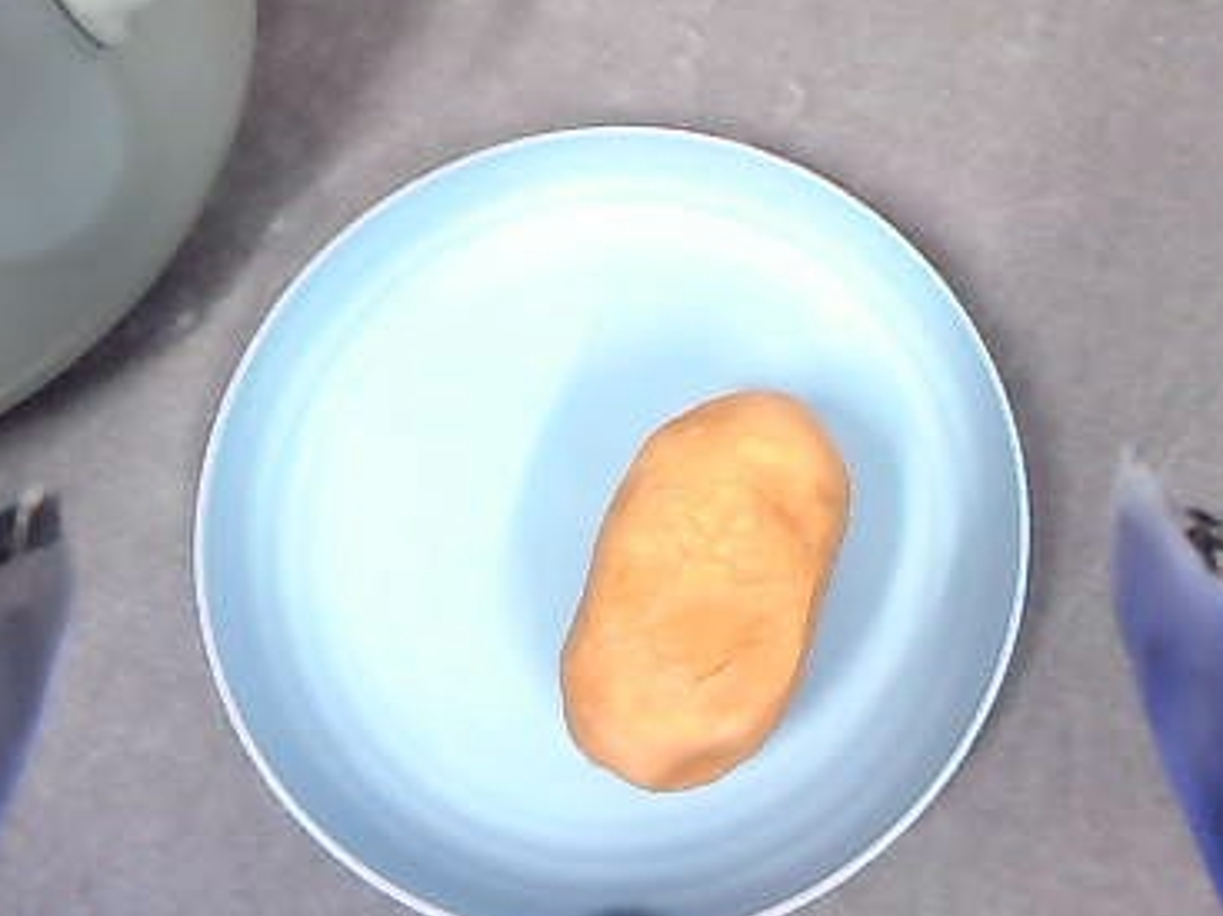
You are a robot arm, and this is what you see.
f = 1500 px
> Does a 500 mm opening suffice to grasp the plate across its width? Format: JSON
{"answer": true}
